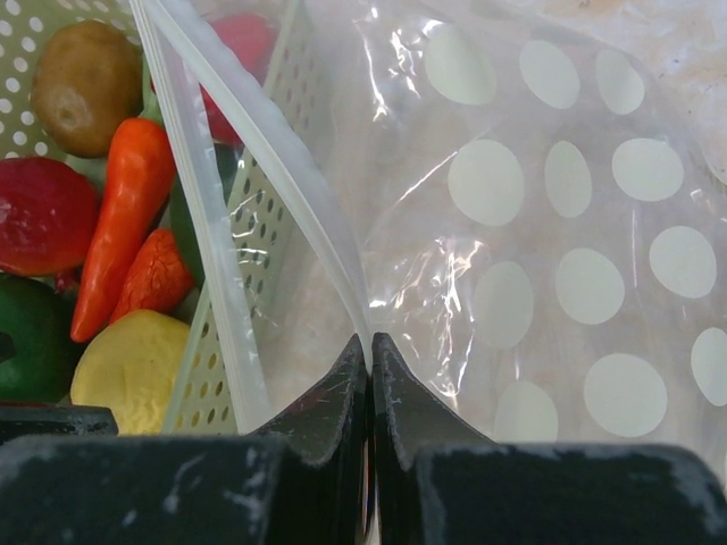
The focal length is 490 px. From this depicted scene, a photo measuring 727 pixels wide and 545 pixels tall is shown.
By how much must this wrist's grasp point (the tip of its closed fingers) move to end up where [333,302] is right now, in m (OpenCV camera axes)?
(-0.021, -0.003, 0.152)

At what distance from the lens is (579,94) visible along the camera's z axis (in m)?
0.285

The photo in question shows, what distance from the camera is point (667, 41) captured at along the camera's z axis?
0.281 m

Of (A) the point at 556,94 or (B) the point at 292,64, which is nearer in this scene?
(B) the point at 292,64

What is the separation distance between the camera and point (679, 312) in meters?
0.250

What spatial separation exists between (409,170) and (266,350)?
5.59 inches

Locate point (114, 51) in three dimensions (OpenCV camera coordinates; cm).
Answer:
(-16.0, -14.2, 32.2)

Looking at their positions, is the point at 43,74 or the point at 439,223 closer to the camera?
the point at 439,223

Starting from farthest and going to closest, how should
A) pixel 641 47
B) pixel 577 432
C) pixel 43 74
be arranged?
1. pixel 43 74
2. pixel 641 47
3. pixel 577 432

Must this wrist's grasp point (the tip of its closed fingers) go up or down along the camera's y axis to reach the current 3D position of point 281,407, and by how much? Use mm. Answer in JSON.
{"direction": "down", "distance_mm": 59}

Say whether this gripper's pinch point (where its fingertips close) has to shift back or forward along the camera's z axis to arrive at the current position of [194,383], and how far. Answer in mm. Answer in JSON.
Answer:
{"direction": "forward", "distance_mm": 87}

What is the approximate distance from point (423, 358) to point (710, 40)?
0.818 feet

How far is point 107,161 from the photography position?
347 mm

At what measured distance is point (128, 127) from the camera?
31.3cm

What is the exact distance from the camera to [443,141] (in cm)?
30.4

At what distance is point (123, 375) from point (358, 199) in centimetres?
16.3

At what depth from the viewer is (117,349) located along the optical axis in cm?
25.1

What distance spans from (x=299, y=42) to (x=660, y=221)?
0.220m

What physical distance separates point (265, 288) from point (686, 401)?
0.777 feet

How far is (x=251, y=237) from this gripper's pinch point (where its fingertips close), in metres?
0.135

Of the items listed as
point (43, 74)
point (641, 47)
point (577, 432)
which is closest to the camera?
point (577, 432)

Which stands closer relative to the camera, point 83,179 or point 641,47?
point 641,47

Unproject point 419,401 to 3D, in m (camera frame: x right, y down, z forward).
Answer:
(0.011, 0.024, 0.092)

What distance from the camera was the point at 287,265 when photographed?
0.313 metres

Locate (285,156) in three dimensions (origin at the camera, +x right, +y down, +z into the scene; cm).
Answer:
(-2.0, -3.0, 12.9)

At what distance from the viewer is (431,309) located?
0.939 ft

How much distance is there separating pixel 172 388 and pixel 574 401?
0.689ft
